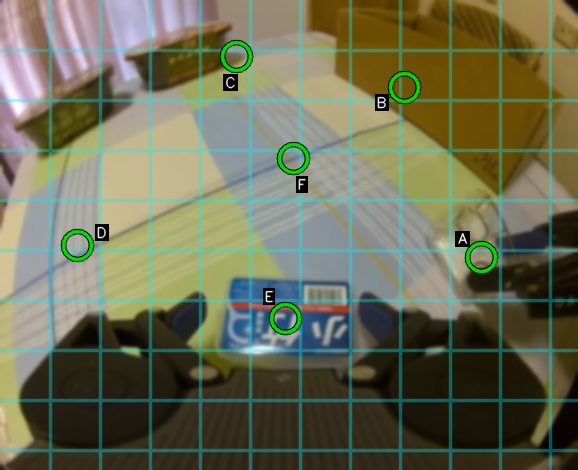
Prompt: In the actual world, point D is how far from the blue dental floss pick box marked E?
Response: Roughly 9.1 inches.

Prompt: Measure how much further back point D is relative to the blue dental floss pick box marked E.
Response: Roughly 3.1 inches.

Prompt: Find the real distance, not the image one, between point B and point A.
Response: Roughly 9.7 inches.

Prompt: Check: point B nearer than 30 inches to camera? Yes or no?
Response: Yes.

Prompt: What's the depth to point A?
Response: Roughly 7.0 inches.

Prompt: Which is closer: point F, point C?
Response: Point F.

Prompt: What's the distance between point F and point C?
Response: Roughly 14.6 inches.

